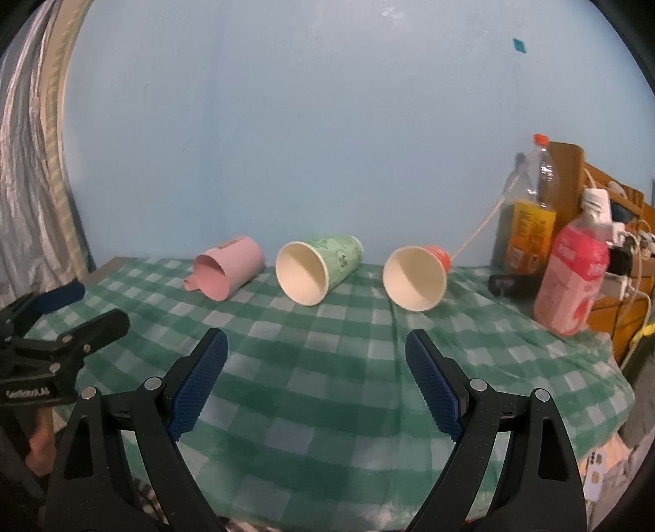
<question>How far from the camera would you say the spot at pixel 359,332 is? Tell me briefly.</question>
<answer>Somewhere near 281 millimetres.</answer>
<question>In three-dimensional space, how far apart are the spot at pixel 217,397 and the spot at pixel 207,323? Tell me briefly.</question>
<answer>About 119 millimetres.</answer>
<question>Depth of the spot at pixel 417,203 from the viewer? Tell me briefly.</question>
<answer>Around 387 millimetres.</answer>
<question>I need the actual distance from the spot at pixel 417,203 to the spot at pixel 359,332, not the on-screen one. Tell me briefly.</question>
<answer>240 millimetres or so.</answer>
